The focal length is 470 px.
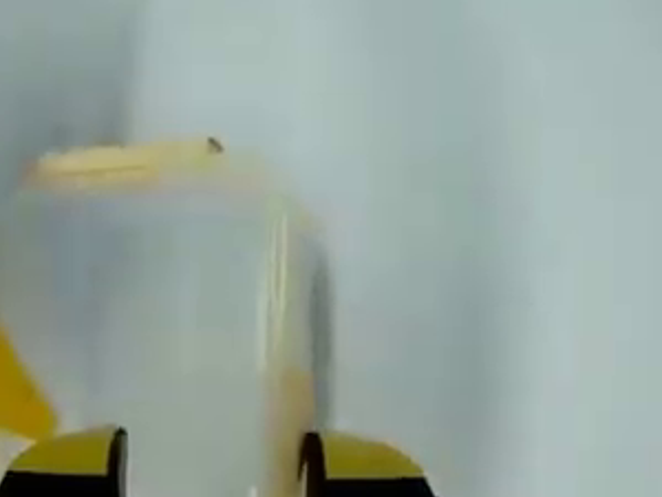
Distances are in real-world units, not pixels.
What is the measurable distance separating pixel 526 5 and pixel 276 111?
14.4 cm

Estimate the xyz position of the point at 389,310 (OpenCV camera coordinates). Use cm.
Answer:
(2.5, 2.5, 19.2)

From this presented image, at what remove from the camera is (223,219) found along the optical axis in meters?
0.200

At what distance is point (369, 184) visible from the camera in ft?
0.656

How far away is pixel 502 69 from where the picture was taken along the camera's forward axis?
0.659ft

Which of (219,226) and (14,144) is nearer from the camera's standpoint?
(219,226)

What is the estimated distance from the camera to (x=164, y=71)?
8.61 inches

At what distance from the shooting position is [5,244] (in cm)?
21.3

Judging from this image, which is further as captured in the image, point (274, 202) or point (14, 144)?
point (14, 144)

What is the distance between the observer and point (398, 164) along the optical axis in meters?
0.200

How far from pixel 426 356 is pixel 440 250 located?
4.3 centimetres

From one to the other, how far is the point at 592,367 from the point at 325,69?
182mm

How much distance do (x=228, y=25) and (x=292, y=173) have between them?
0.090m

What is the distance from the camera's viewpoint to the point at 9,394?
89 mm

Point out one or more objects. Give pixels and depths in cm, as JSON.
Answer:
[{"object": "container", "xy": [157, 354], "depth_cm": 19.1}]

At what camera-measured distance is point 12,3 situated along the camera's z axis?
24.5 cm

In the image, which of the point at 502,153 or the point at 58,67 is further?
the point at 58,67

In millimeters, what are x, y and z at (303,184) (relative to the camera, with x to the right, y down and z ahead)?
(-12, -28, 203)
